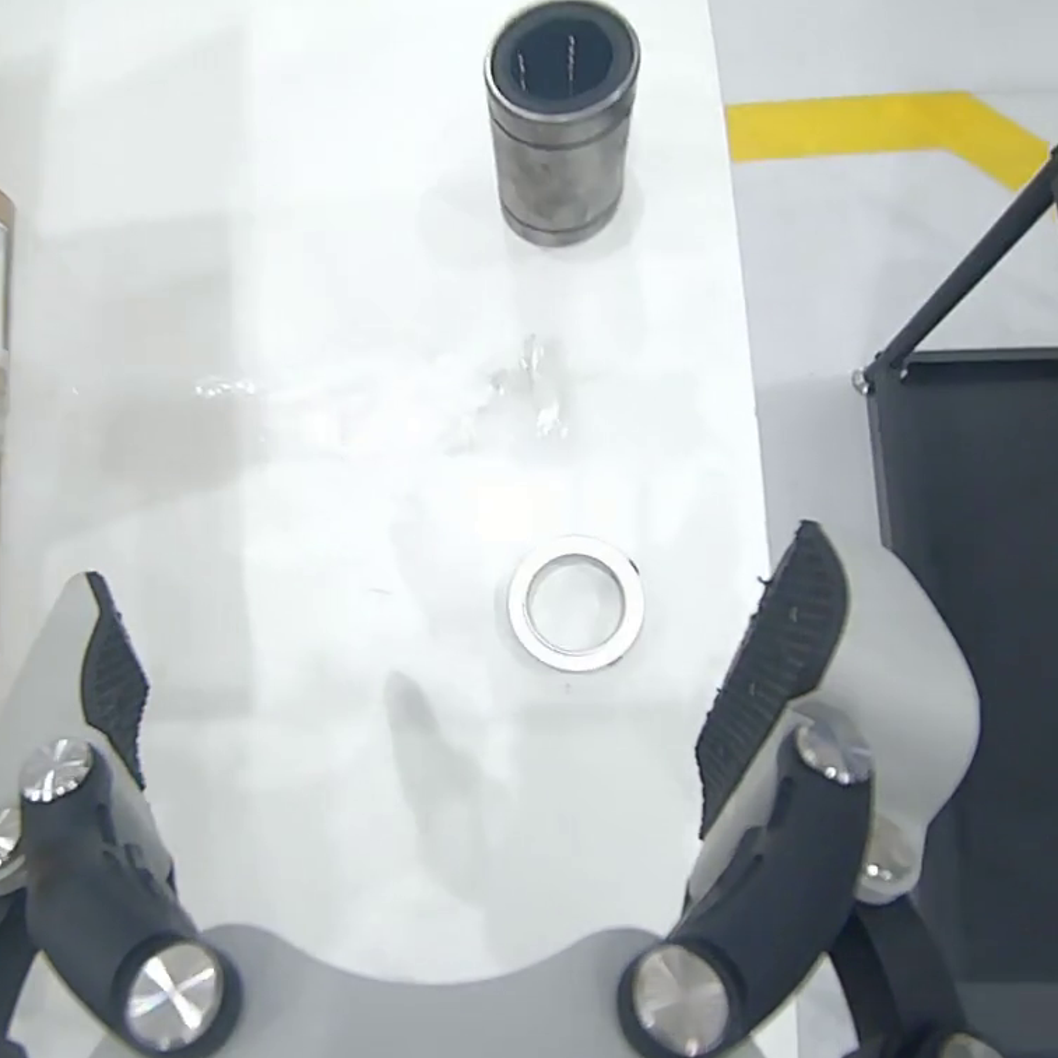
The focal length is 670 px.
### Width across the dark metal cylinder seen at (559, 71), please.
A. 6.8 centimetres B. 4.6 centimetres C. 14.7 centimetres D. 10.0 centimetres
B

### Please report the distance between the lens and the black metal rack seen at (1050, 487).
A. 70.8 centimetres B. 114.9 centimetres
A

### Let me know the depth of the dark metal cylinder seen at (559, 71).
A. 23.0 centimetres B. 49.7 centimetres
A

